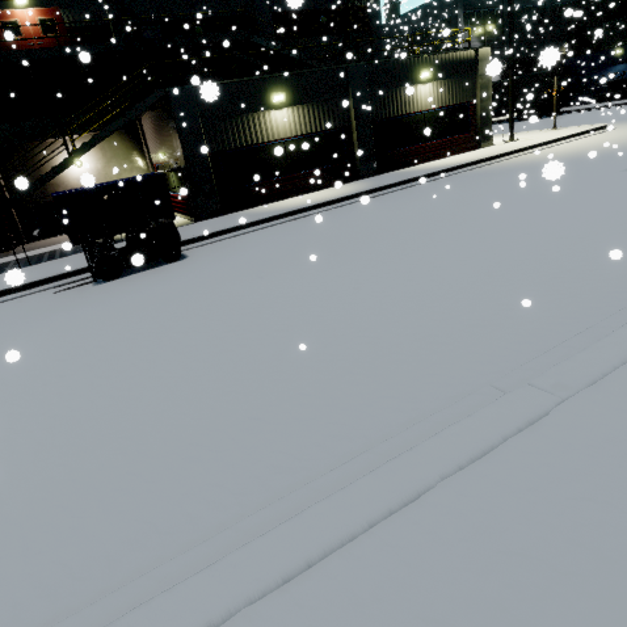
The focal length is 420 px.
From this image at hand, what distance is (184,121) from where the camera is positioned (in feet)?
49.0

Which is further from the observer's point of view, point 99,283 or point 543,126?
point 543,126

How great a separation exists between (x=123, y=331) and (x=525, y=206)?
9953 mm

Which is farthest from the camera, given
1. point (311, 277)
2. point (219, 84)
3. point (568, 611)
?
point (219, 84)

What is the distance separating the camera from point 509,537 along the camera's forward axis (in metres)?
2.73

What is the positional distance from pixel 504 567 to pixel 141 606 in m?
2.12

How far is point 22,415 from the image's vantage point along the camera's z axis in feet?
17.4

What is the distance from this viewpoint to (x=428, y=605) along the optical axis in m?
2.43

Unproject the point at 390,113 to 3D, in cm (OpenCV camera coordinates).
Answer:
(360, -957, 1968)

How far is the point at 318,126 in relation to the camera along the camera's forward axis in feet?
59.1

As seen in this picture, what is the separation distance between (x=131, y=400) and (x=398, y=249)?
20.8 feet

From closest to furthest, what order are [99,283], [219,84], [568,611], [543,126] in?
[568,611] < [99,283] < [219,84] < [543,126]

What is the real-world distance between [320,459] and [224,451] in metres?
0.96

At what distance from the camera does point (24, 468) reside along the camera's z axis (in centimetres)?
431

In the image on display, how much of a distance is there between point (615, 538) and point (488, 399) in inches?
64.2

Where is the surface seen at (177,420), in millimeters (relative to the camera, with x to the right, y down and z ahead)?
(-1545, 1190, 4720)

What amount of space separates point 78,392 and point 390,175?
1674cm

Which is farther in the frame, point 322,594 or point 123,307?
point 123,307

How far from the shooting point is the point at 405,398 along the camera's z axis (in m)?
4.52

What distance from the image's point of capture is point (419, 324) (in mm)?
5955

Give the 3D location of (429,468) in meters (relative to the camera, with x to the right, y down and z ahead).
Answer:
(0.82, 1.11, 3.22)

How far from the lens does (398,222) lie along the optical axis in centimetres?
1163

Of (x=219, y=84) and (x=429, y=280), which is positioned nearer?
(x=429, y=280)
